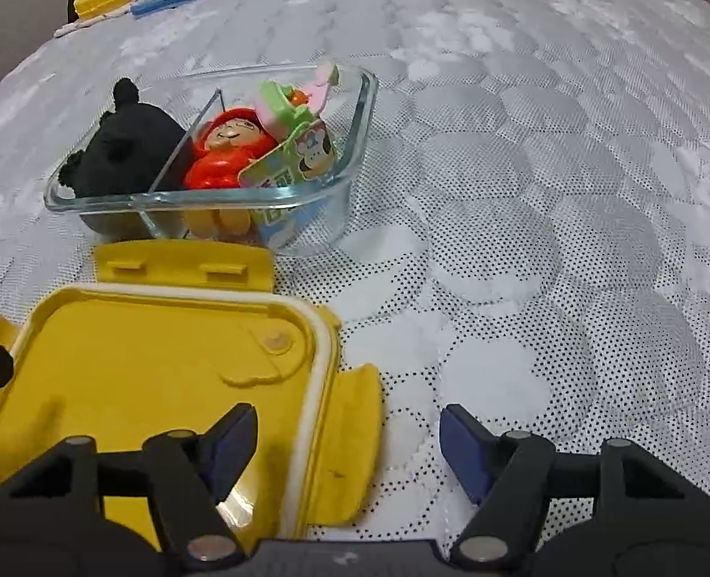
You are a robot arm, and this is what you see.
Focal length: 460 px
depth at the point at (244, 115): 10.7 in
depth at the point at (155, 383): 7.9 in
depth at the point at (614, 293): 8.4 in
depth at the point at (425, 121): 12.6 in
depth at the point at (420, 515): 6.2 in
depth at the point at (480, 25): 17.5 in
